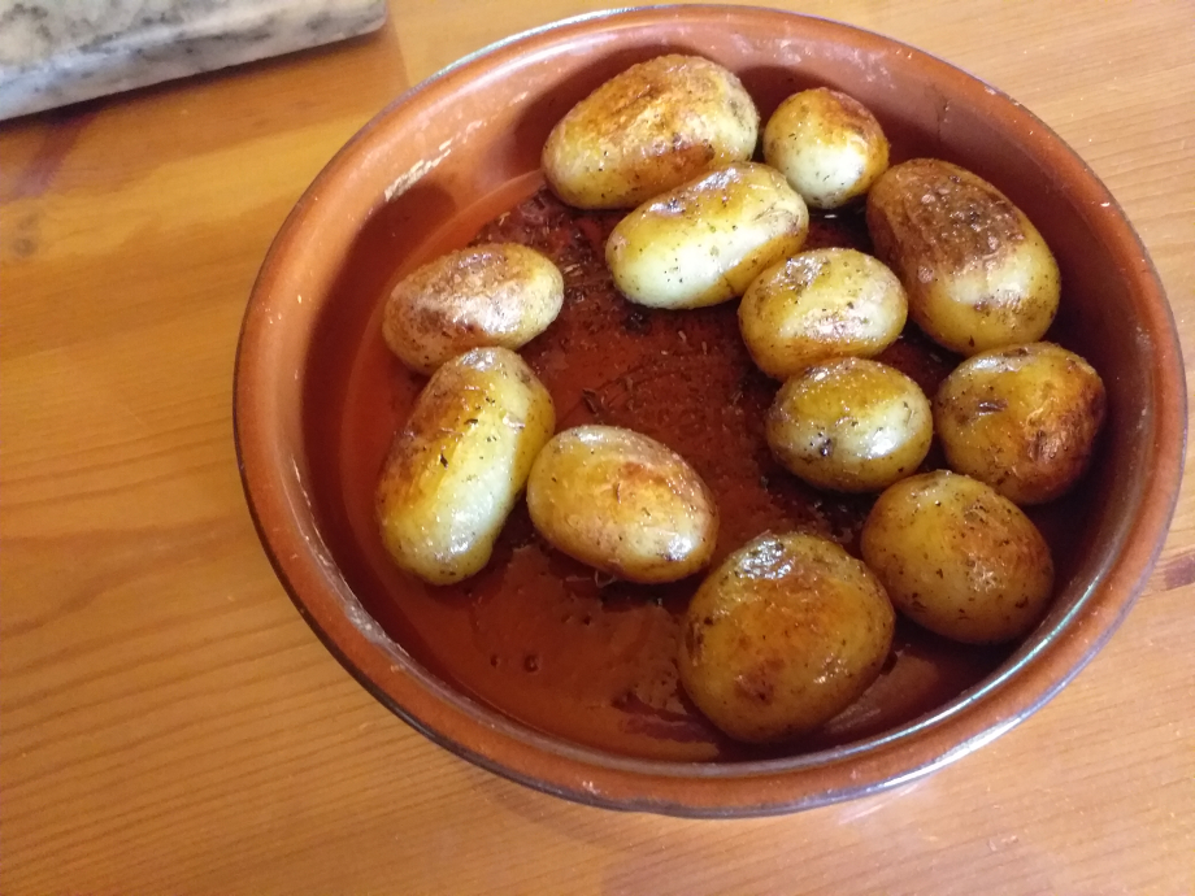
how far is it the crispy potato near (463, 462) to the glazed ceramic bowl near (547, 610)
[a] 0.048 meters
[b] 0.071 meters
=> [a]
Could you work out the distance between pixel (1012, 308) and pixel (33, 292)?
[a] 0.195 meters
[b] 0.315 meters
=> [b]
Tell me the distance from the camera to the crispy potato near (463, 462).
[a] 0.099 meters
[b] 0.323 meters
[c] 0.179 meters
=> [b]
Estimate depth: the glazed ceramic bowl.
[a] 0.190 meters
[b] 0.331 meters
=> [b]
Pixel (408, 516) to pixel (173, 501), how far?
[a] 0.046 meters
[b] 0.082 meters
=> [b]
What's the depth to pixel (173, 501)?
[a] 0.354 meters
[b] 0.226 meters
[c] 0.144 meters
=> [a]
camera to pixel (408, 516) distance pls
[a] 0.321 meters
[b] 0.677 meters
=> [a]
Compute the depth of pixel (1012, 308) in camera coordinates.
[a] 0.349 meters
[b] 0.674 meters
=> [a]
